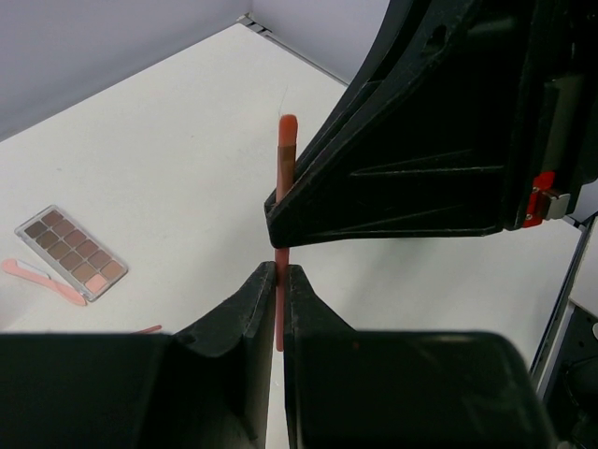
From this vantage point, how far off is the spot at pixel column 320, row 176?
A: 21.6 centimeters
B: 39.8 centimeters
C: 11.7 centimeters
C: 11.7 centimeters

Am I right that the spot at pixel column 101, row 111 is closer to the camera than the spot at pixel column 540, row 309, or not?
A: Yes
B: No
B: No

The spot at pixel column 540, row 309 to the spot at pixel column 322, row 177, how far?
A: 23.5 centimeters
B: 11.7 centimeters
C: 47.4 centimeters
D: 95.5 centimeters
C: 47.4 centimeters

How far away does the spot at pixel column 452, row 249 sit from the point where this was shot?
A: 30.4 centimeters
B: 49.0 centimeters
B: 49.0 centimeters

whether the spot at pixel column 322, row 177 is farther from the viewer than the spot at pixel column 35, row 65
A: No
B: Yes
A: No

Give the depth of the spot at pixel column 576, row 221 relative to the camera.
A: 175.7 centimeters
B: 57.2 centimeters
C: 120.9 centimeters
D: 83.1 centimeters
B: 57.2 centimeters

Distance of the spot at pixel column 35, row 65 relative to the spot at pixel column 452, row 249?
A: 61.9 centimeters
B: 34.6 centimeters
A: 61.9 centimeters

